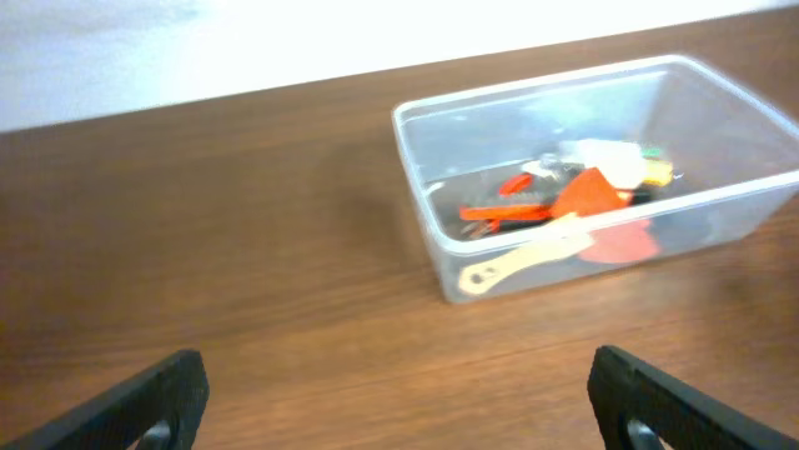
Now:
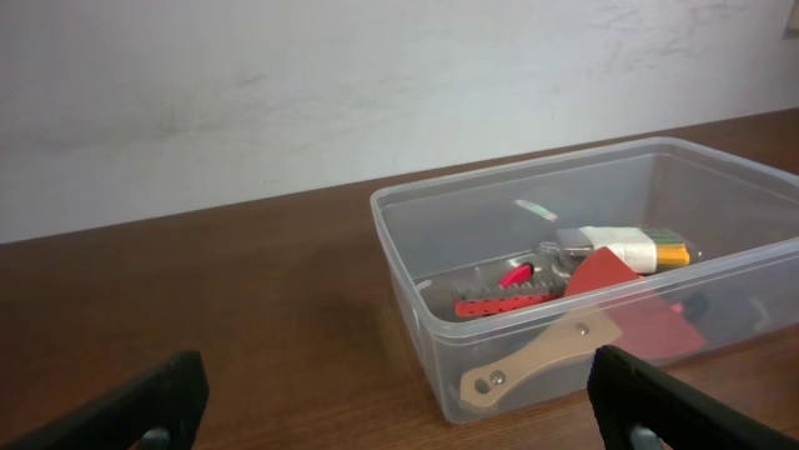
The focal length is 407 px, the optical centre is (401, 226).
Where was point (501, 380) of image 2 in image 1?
[493, 274]
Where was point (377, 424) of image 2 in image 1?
[396, 299]
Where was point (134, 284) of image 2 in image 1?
[180, 171]
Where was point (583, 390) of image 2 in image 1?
[554, 284]
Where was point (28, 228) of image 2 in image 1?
[66, 108]
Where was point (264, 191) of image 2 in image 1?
[284, 78]
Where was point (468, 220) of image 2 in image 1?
[480, 131]
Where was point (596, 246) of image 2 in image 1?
[588, 166]
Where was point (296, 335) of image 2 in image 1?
[328, 225]
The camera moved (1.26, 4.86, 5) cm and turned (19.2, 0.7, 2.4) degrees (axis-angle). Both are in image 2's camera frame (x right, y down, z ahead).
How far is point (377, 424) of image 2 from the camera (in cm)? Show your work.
In image 1: (396, 299)
Lens distortion: small
Without the rotation = (396, 299) rotated by (-19.2, -0.7, -2.4) degrees = (397, 455)
Disparity in y = 455 - 424 = 31 px
Pixels from centre = 455 - 226 = 229 px
Depth = (focal length * move down - pixels from centre * move ahead) / disparity = (407 * 4.86 - 229 * 5) / 31 = (1978.02 - 1145) / 31 = 833.02 / 31 = 26.9 cm
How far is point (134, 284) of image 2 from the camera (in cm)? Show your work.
In image 1: (180, 171)
Lens distortion: small
Without the rotation = (180, 171) rotated by (-19.2, -0.7, -2.4) degrees = (171, 319)
Disparity in x = 171 - 134 = 37 px
Pixels from centre = 171 - 401 = -230 px
Depth = (focal length * move right - pixels from centre * move ahead) / disparity = (407 * 1.26 - (-230) * 5) / 37 = (512.82 - (-1150)) / 37 = 1662.82 / 37 = 44.9 cm
